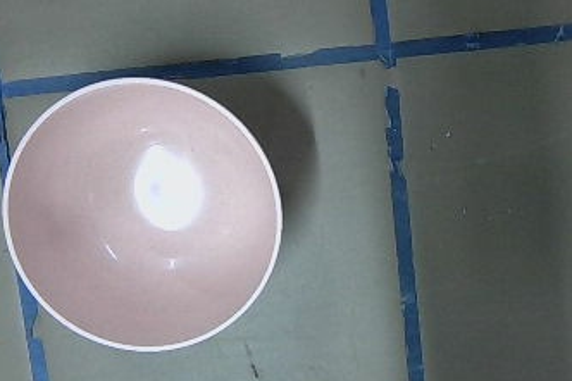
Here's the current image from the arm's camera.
Could you tell me the width of the bowl? A rough figure will do.
=> 15 cm
For this image, determine the depth of the bowl. A rough figure will do.
=> 49 cm
